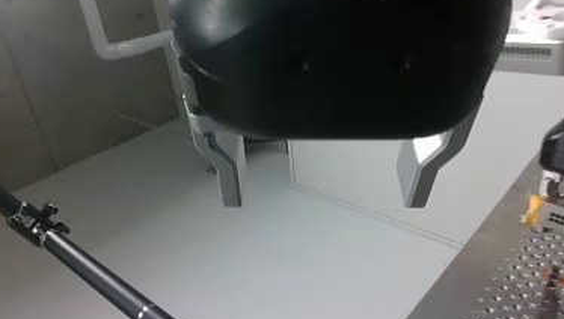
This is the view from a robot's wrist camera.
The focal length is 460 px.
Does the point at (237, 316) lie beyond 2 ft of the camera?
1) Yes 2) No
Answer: 1
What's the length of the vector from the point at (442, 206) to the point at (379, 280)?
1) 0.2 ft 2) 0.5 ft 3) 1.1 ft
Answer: 3
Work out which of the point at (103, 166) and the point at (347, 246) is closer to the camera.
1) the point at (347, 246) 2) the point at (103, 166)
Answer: 1
